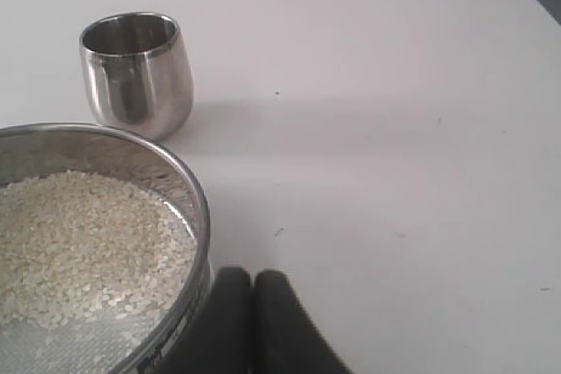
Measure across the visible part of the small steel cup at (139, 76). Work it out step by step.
True size ≈ 7.2 cm
Edge pixels: (87, 85), (190, 68)
Size in pixels = √((190 - 87)² + (85 - 68)²) = 104 px
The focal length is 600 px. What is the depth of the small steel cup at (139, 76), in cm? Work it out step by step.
Depth = focal length · true size / size in pixels = 600 · 7.2 / 104 = 41.5 cm
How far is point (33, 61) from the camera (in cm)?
55.6
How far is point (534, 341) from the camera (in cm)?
28.9
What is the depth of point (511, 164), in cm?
39.6
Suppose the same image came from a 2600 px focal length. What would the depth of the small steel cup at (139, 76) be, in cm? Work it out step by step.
Depth = focal length · true size / size in pixels = 2600 · 7.2 / 104 = 180.0 cm
